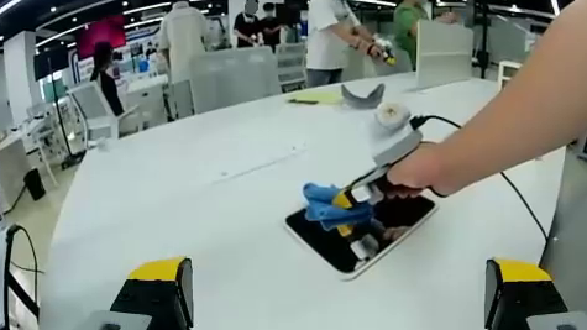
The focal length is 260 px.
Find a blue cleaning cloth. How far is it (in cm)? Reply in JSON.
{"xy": [319, 195], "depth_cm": 45.1}
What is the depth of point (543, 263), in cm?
29.2
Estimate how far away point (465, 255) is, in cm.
33.9
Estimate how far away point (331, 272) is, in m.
0.333
